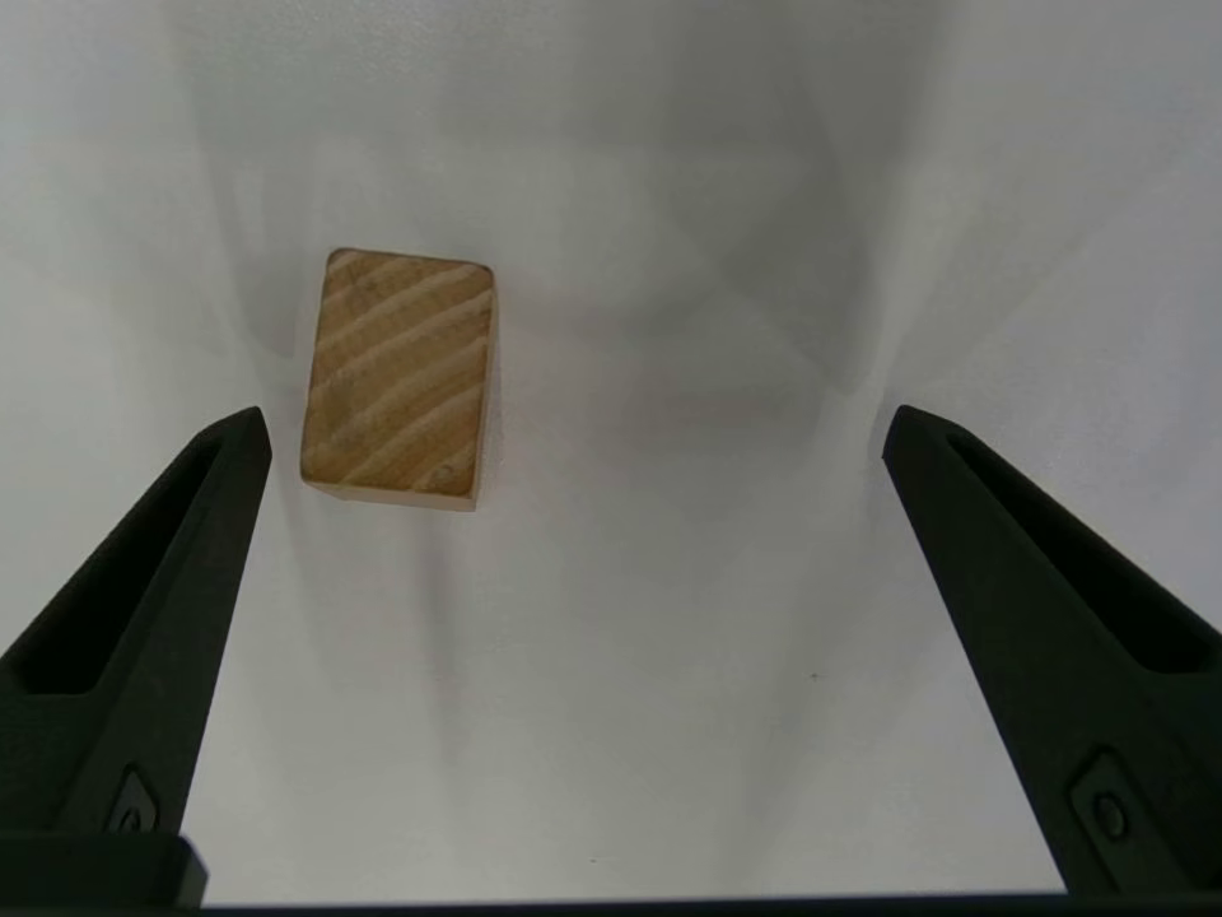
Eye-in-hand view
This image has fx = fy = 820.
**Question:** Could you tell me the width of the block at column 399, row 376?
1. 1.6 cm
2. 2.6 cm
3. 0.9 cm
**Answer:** 2

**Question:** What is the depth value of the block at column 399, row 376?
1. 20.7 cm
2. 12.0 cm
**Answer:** 2

